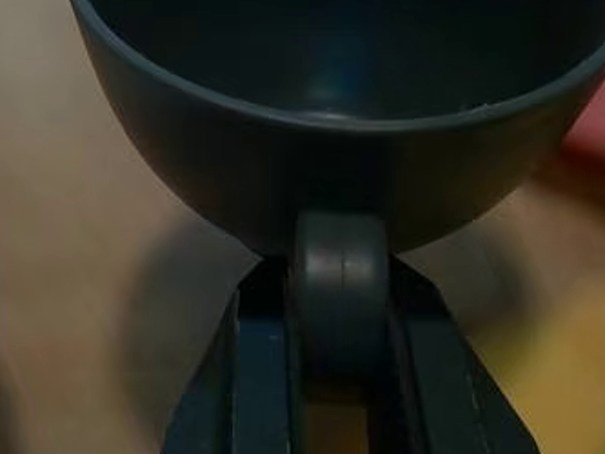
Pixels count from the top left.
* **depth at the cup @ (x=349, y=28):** 6.5 inches
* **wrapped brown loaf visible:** no
